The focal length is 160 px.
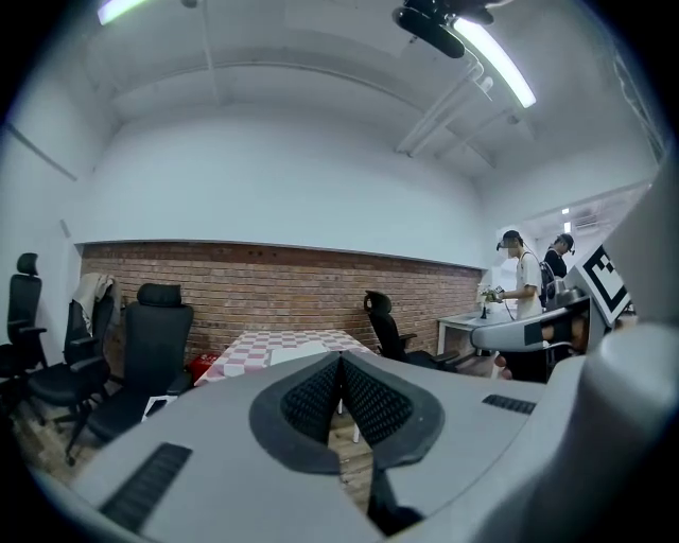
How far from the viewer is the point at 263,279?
47.25 inches

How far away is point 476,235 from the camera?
2032 millimetres

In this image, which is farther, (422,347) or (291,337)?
(422,347)

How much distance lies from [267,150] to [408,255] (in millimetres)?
1655

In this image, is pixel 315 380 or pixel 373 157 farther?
pixel 373 157

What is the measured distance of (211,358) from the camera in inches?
36.30

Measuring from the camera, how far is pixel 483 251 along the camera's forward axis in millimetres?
2064

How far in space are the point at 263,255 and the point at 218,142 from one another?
3.880 ft

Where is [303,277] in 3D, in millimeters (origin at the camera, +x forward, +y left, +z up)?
(1303, 285, -32)

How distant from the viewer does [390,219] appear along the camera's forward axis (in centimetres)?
148.1

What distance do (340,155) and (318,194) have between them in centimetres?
54.4

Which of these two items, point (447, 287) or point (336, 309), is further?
point (447, 287)

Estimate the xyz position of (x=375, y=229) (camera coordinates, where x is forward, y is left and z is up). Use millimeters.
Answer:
(1408, -331, 400)

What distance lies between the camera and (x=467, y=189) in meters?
2.117

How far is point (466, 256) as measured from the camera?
73.28 inches

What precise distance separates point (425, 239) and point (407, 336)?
41.62 inches

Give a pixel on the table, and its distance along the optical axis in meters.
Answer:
(259, 345), 0.857 meters

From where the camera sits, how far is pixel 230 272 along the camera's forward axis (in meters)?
1.122
